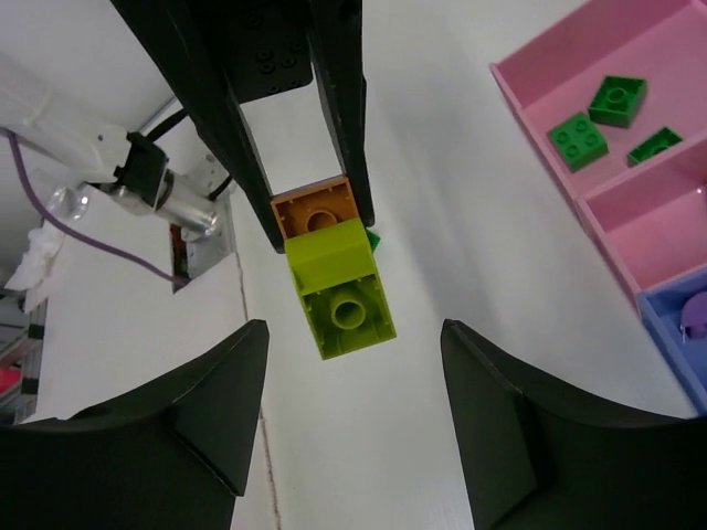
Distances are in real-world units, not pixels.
(1) Any idea how far the spot at pixel (x=619, y=413) is from the spot at pixel (x=139, y=433)? No need to be exact.
Solution: Around 0.08 metres.
(2) Any idea how far the spot at pixel (x=343, y=244) is from the spot at pixel (x=313, y=322)? No need to be exact.
Solution: Around 0.03 metres.
(3) Any idea how far the spot at pixel (x=84, y=109) is from the spot at pixel (x=25, y=257)? No need to be exact.
Solution: Around 0.64 metres.
(4) Distance of the spot at pixel (x=139, y=433) from the lens? No need to be exact.
Solution: Around 0.06 metres.
(5) Is the spot at pixel (x=313, y=322) further back in the scene than the spot at pixel (x=84, y=109)? (Y/N)
Solution: N.
(6) Estimate depth: the spot at pixel (x=489, y=369). No need to be exact.
Solution: Around 0.10 metres.
(7) Is the spot at pixel (x=25, y=257) more remote from the camera than the spot at pixel (x=343, y=244)? (Y/N)
Solution: Y.
(8) What's the distance to the spot at pixel (x=619, y=413) from the camera position? No need to be exact.
Solution: Around 0.07 metres.
